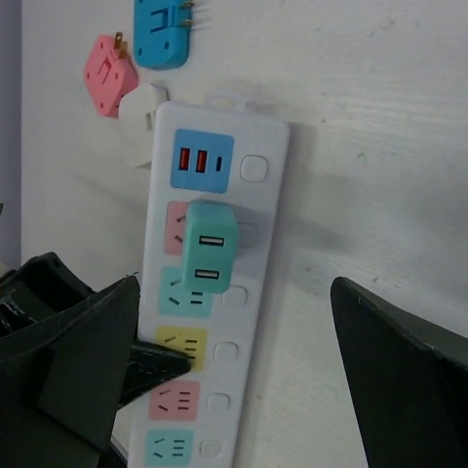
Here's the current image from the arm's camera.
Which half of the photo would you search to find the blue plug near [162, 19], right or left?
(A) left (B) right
(A)

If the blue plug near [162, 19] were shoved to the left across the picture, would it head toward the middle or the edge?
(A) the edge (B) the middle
(A)

